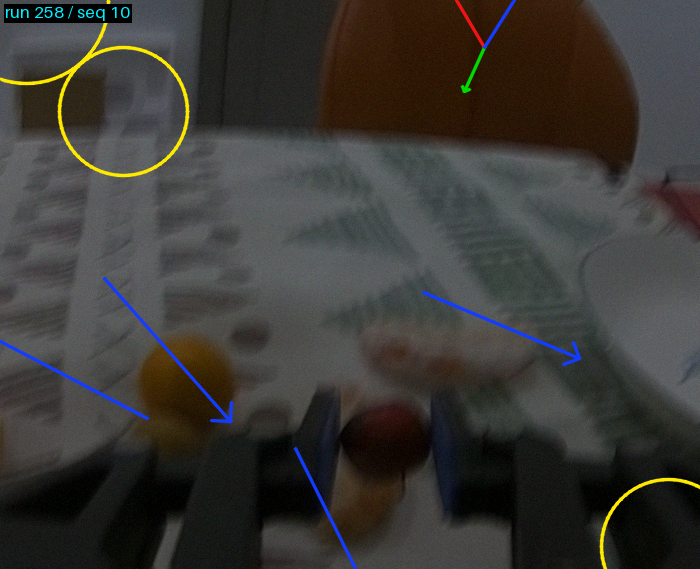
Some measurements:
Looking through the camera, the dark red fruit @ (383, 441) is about 0.13 m away.
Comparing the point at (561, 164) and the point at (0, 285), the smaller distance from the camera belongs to the point at (0, 285).
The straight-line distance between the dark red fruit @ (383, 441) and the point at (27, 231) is 0.30 m.
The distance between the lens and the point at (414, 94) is 0.74 m.
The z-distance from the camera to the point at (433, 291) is 0.34 m.
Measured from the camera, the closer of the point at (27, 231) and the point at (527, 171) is the point at (27, 231).
